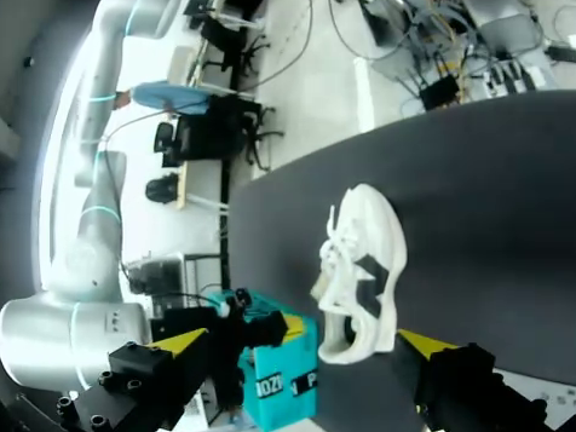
- Distance (the surface at (x=255, y=76), the surface at (x=196, y=171)): 146.2 centimetres.
- Distance (the surface at (x=419, y=72), the surface at (x=502, y=184)): 96.6 centimetres.
- Distance (the surface at (x=316, y=351), the surface at (x=323, y=405)): 15.7 centimetres.
